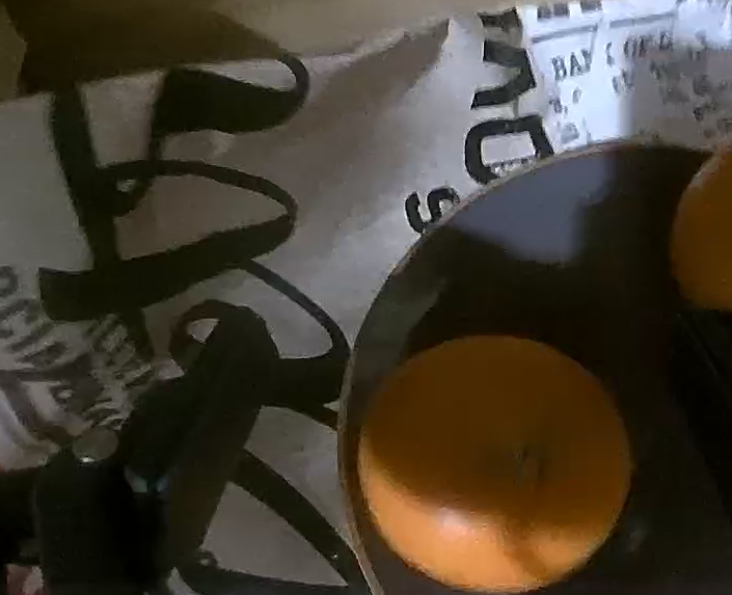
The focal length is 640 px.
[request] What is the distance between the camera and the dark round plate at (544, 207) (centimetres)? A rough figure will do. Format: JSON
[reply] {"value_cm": 20}
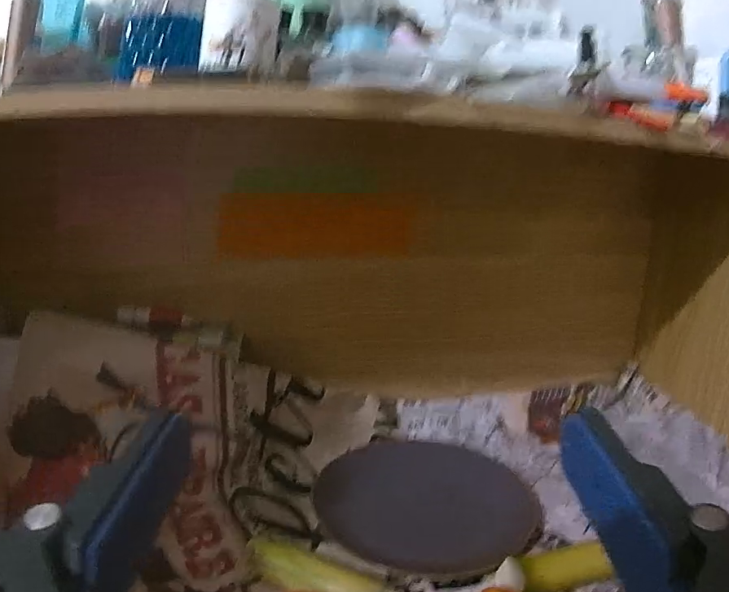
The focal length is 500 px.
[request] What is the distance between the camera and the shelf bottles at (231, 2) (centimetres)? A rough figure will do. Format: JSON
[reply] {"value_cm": 26}
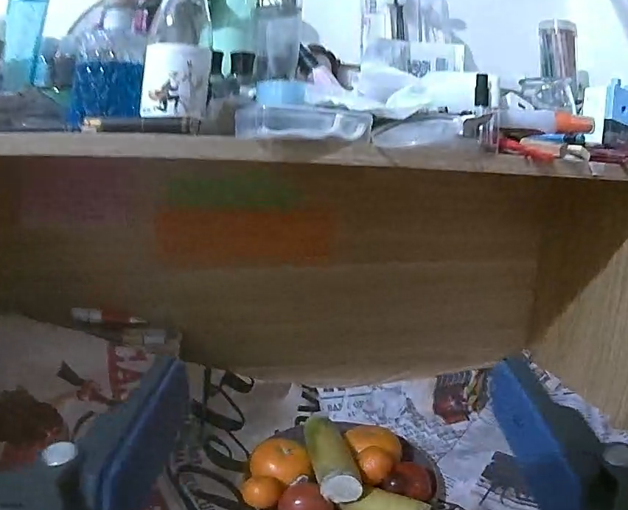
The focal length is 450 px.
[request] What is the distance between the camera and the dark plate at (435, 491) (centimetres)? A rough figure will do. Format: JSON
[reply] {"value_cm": 38}
